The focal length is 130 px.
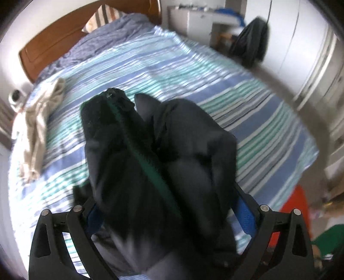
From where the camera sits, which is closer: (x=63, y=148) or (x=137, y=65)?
(x=63, y=148)

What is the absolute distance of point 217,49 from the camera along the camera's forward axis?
1683 millimetres

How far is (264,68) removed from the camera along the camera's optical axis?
5.113ft

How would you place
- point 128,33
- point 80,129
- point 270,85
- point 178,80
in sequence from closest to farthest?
point 80,129
point 178,80
point 128,33
point 270,85

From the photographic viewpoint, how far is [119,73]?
61.2cm

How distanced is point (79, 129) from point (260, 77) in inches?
85.01

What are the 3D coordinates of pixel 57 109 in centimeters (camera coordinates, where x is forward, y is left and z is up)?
(50.7, 60.3, 18.2)

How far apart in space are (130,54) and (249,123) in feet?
2.666

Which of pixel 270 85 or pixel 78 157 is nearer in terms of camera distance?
pixel 78 157

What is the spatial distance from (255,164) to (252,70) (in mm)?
1927

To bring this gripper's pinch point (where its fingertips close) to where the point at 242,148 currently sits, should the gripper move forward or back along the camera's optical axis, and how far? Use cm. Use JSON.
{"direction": "forward", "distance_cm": 23.4}

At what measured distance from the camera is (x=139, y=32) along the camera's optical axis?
0.923 metres

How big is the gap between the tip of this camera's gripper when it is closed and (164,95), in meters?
0.417

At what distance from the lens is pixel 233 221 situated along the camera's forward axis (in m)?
0.257

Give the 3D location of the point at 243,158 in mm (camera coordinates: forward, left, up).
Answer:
(348, -211, -45)

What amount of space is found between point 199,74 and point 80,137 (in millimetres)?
567

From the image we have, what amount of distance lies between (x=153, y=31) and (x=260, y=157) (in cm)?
134.8

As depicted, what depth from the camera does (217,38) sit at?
1.495 m

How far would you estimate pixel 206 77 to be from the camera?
1.754ft

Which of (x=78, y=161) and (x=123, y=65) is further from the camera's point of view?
(x=123, y=65)

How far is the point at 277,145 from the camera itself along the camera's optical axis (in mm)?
363

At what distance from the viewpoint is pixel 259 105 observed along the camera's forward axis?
0.455m

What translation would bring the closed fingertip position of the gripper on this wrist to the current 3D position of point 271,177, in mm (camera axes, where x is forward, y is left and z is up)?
(178, -302, -69)

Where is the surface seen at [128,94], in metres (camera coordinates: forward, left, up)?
(0.508, 0.173, 0.201)

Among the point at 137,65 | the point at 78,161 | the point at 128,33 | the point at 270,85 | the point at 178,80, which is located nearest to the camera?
the point at 78,161

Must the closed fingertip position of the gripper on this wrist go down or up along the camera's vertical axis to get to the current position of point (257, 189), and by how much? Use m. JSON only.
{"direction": "down", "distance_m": 0.093}

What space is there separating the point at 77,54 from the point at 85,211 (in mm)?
1446
